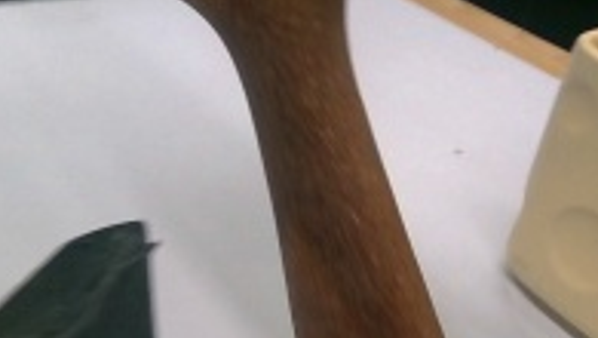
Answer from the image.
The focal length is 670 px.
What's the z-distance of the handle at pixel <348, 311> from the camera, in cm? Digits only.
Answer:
11.0
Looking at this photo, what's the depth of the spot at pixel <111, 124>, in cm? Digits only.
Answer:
36.7
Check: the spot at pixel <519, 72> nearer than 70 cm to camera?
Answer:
Yep.
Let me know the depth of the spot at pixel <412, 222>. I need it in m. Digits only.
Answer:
0.317
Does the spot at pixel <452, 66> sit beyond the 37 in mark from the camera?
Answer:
Nope.
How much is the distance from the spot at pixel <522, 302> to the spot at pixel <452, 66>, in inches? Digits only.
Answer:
9.4
